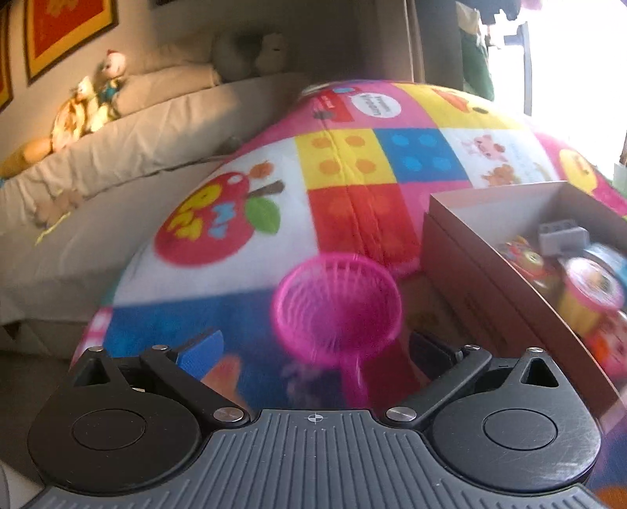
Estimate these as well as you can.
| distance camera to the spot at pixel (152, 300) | 229 mm. |
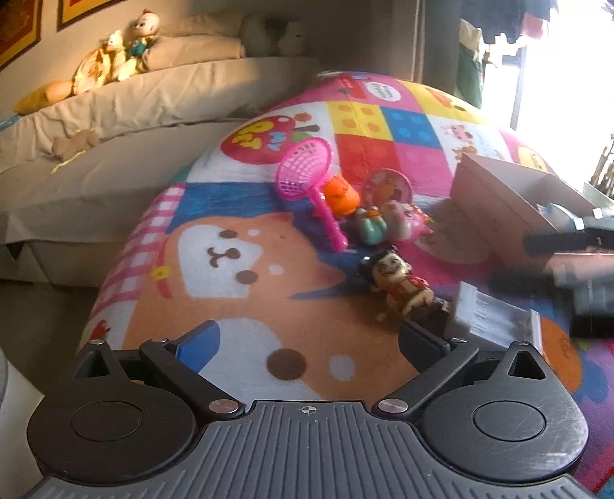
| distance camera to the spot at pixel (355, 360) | 161 mm. |
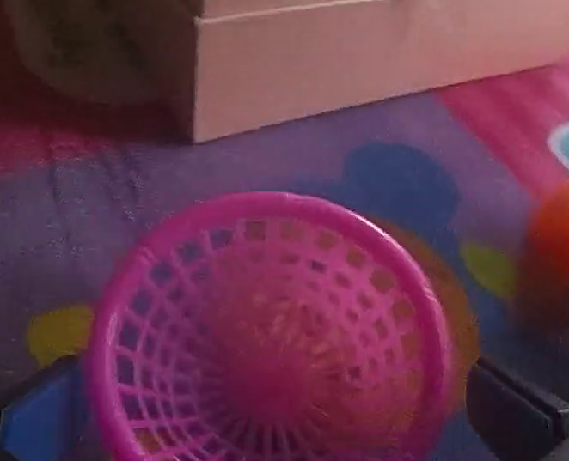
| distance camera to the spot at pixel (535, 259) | 210 mm. |
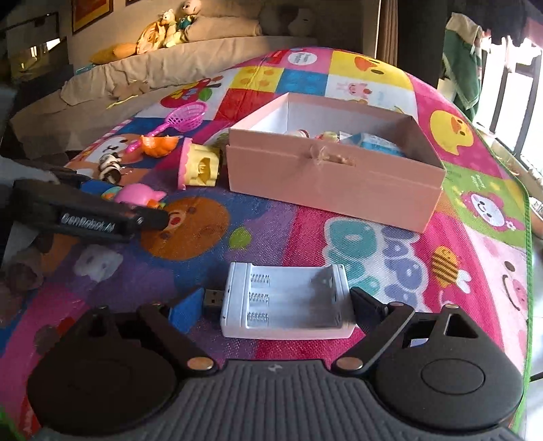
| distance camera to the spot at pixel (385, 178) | 193 mm. |
